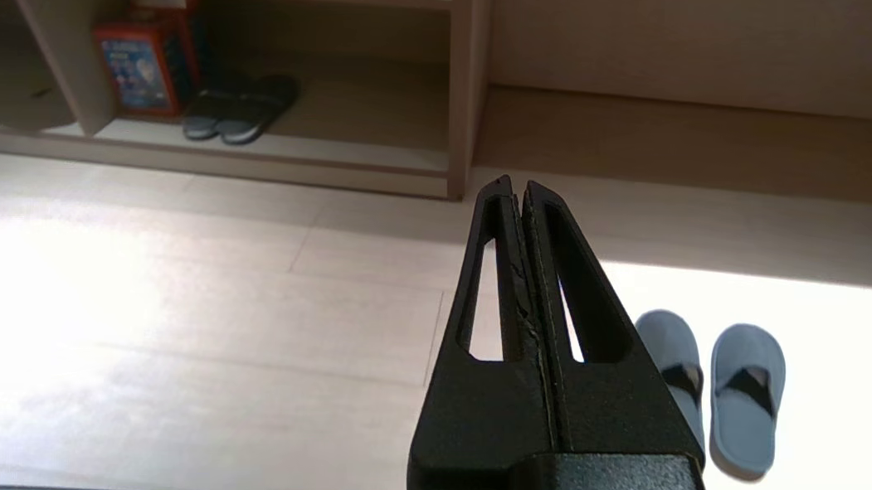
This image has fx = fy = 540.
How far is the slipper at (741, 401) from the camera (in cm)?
78.6
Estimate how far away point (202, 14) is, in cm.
132.1
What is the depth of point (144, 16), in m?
1.17
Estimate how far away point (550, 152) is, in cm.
130.2
